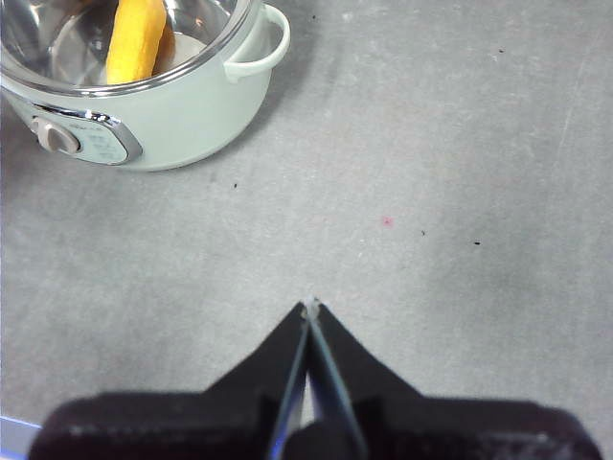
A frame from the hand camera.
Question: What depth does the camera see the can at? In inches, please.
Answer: No can visible

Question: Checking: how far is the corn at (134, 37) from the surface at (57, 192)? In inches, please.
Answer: Approximately 6.8 inches

